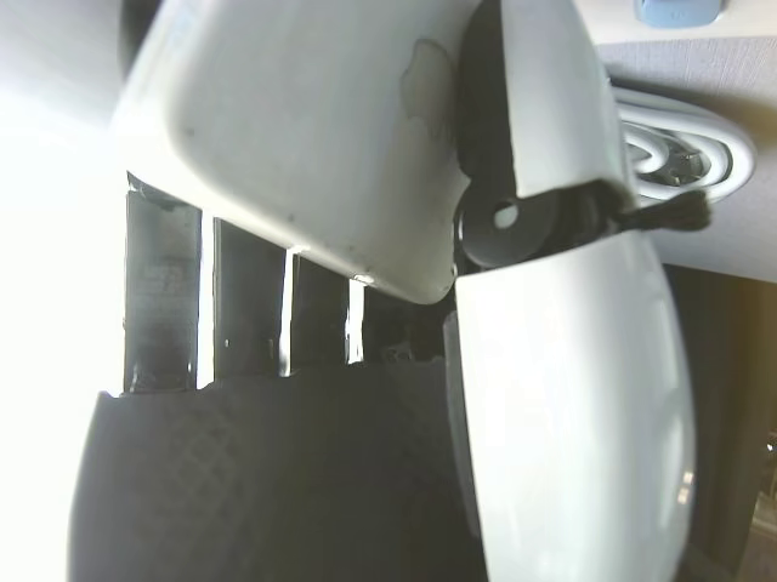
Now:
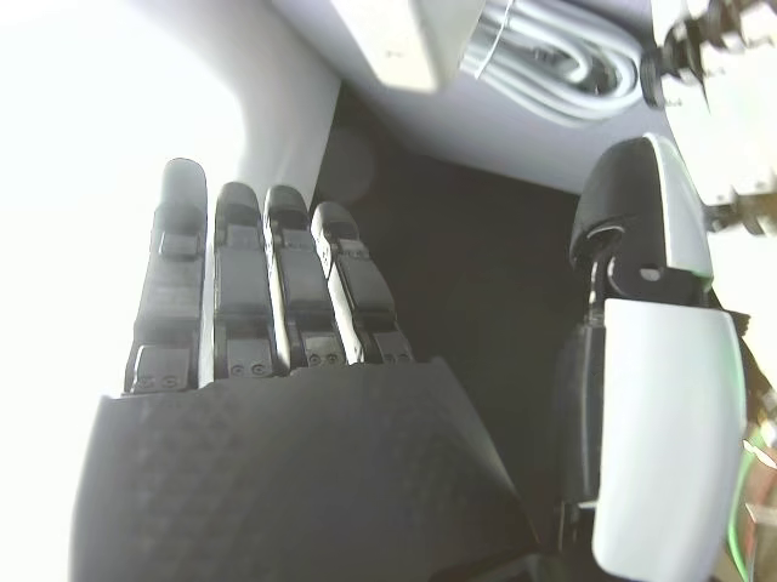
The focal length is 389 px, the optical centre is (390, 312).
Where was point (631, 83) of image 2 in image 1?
[724, 167]
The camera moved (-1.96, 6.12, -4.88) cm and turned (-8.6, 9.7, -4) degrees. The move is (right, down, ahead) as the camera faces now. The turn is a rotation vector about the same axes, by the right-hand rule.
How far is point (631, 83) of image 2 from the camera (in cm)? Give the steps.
In image 1: (724, 167)
Lens distortion: too large to triangulate
Depth ≈ 23.9 cm
